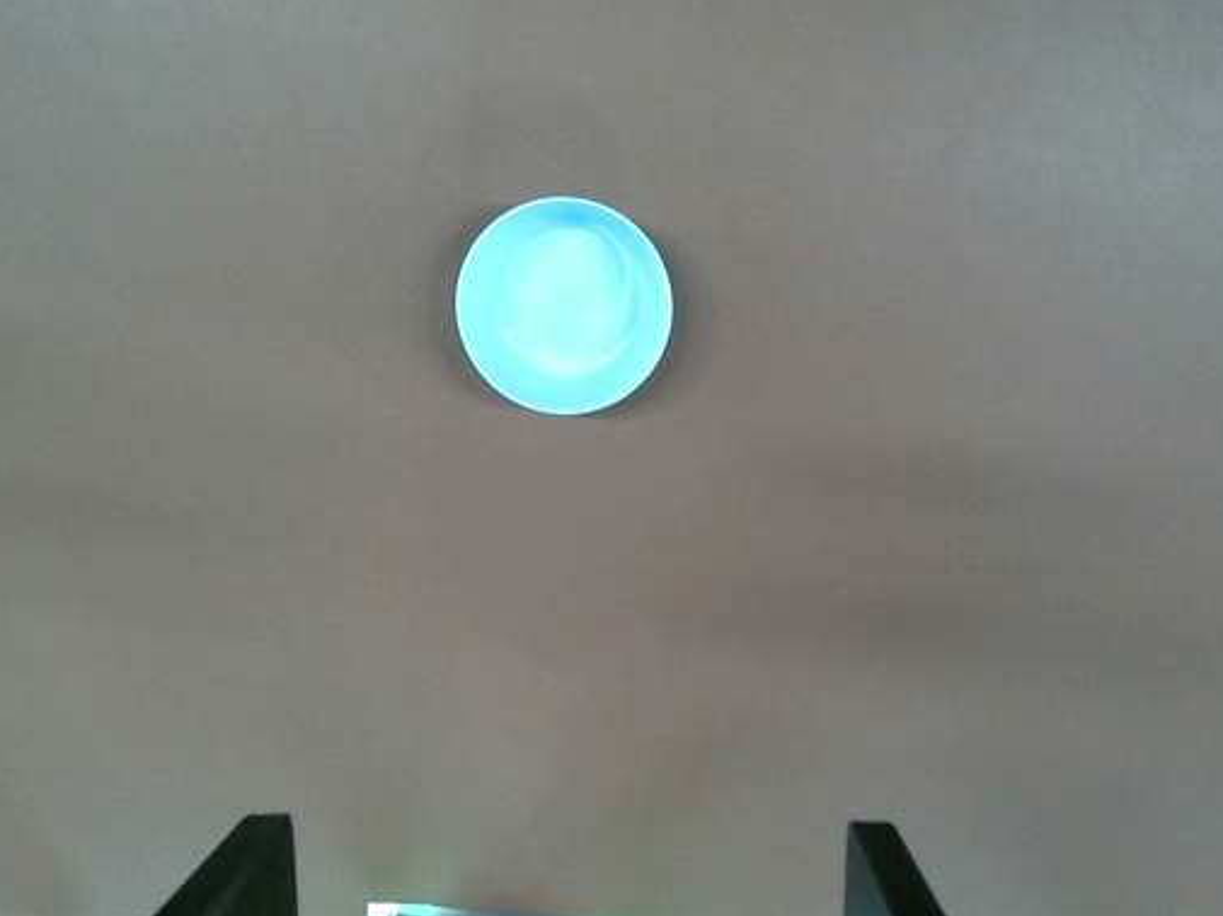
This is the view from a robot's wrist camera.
The real-world width of the blue bowl is close to 0.12 m.
From the viewpoint of this photo, the blue bowl is 0.56 m away.
